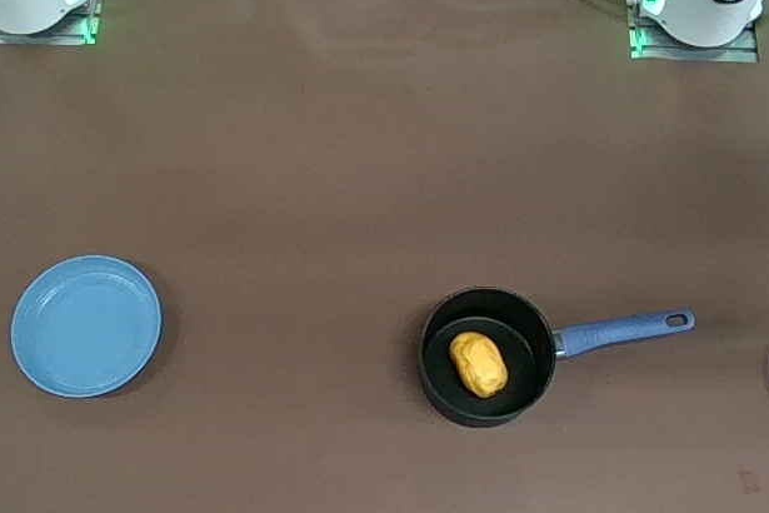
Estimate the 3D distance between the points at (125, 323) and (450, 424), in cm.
45.7
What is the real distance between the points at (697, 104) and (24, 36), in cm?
102.8
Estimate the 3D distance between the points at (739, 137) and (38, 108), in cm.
104.1
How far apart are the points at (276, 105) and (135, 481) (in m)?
0.578
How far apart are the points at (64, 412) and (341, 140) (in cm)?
54.4
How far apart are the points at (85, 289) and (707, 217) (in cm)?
87.8
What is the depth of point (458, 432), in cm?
105.5
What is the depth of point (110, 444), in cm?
105.5
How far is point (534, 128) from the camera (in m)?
1.207
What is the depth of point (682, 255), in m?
1.141
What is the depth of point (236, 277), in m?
1.131
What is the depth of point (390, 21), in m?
1.254
